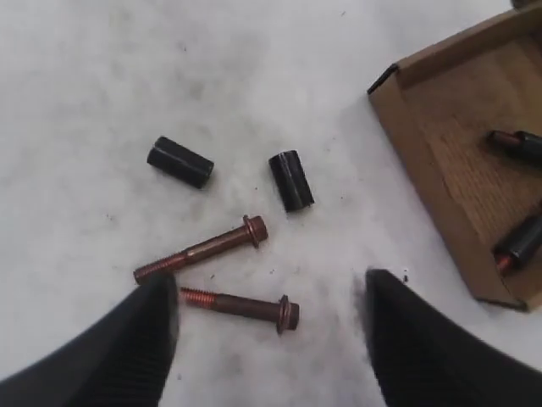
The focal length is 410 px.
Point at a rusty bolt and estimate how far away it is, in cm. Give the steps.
Location: (252, 232)
Edge pixels: (155, 261), (265, 227)
Apparent size = √((265 - 155)² + (261 - 227)²) = 115 px
True size ≈ 6.3 cm
Depth = focal length · true size / apparent size = 410 · 6.3 / 115 = 22.5 cm
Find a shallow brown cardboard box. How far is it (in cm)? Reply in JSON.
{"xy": [475, 84], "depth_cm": 29.4}
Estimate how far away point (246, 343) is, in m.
0.232
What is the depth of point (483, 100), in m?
0.293
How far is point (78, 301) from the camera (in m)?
0.219
